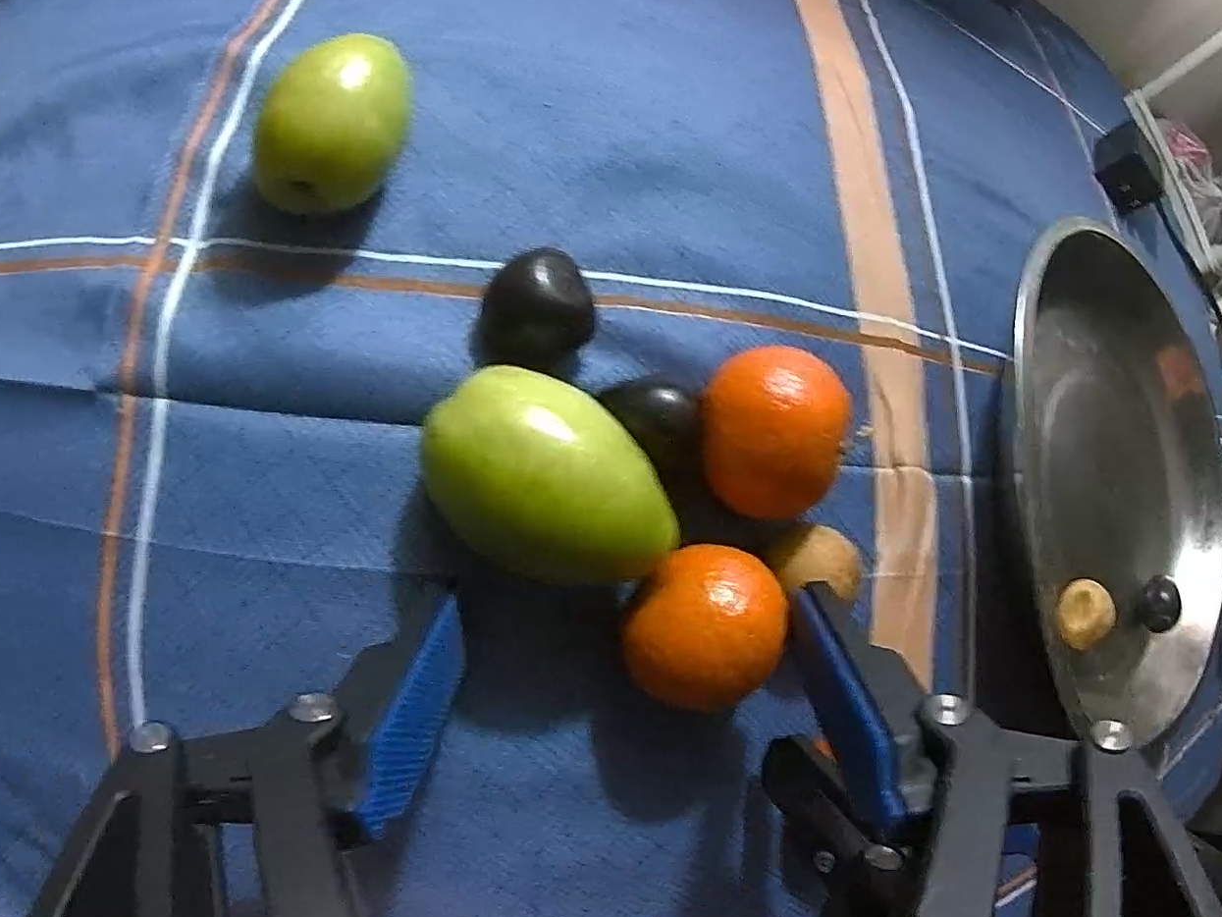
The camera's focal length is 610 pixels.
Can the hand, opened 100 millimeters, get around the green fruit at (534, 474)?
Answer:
yep
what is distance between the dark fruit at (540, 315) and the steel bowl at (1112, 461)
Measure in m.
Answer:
Around 0.264 meters, point to point.
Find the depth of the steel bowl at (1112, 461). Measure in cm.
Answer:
It's roughly 21.4 centimeters from the lens.
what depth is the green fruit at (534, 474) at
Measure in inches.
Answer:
Close to 4.1 inches.
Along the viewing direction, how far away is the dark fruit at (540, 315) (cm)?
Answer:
Depth: 13.0 centimeters.
